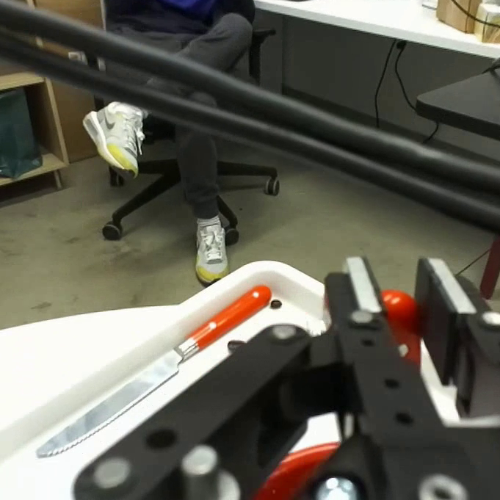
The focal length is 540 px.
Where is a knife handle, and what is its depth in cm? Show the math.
Pixel: (252, 302)
Edge pixels: (180, 352), (270, 289)
Size in pixels = √((270 - 180)² + (352 - 289)²) = 110 px
True size ≈ 9.3 cm
Depth = focal length · true size / size in pixels = 540 · 9.3 / 110 = 45.7 cm
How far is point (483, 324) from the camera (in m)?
0.126
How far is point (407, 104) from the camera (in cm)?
258.8
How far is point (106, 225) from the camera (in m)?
1.877
